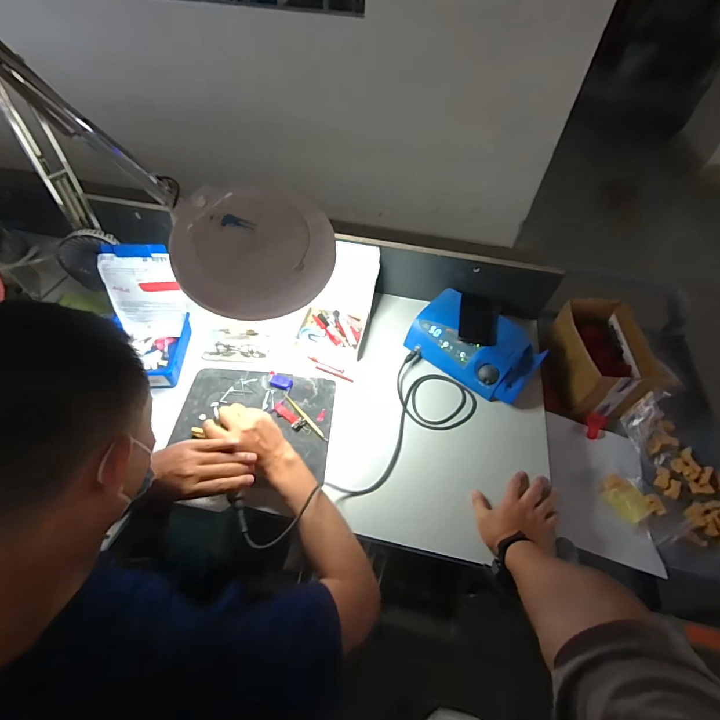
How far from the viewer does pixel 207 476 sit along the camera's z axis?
21.80 inches

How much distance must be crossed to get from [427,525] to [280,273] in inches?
18.79

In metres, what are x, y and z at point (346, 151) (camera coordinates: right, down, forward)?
(-0.074, -1.178, 2.175)

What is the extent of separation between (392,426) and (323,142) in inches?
77.27

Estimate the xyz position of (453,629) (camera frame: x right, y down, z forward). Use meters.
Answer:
(0.162, 0.467, 0.667)

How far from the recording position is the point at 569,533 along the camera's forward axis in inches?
30.08

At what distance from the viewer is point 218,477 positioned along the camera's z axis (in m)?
0.559

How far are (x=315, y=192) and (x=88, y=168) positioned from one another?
166.0 cm

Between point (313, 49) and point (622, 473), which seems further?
point (313, 49)

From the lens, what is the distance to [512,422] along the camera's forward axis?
30.56 inches

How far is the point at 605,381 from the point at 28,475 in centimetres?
94.0

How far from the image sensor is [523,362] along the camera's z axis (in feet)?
2.731

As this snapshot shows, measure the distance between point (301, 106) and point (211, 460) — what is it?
2.118 m

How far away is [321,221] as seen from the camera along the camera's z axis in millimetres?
551

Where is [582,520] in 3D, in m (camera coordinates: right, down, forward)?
(0.442, 0.319, 0.764)

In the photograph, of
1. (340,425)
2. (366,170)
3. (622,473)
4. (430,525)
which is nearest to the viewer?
(430,525)

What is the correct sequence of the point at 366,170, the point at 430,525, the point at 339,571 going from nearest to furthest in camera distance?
the point at 339,571
the point at 430,525
the point at 366,170

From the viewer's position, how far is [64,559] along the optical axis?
1.103ft

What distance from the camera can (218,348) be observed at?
0.862 meters

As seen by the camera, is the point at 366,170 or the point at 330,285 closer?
the point at 330,285

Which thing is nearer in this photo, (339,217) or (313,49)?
(313,49)

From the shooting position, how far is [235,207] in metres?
0.539

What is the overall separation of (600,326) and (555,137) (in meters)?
1.749
